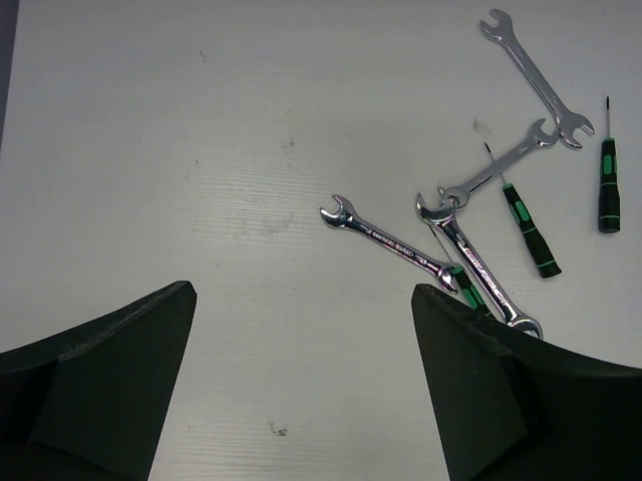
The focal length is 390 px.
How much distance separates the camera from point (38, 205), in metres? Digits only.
0.377
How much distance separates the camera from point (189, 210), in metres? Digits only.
0.379
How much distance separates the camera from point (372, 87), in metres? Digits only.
0.401
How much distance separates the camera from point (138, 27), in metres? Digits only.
0.405
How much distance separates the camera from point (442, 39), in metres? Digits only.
0.410
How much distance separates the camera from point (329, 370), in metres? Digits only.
0.362
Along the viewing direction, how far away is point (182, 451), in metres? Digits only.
0.349
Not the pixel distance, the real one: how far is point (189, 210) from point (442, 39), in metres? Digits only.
0.317
